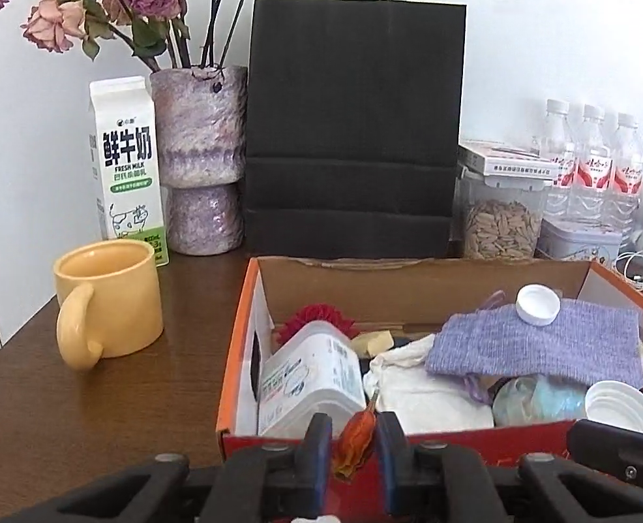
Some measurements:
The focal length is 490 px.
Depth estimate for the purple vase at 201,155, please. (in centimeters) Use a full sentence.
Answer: In camera coordinates, the purple vase at 201,155 has a depth of 56.4 cm.
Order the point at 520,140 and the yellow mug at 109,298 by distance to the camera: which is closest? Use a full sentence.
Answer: In this photo, of the point at 520,140 and the yellow mug at 109,298, the one closer to the camera is the yellow mug at 109,298.
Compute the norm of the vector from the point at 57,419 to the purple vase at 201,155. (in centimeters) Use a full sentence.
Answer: The segment joining the point at 57,419 and the purple vase at 201,155 has a length of 35.4 cm.
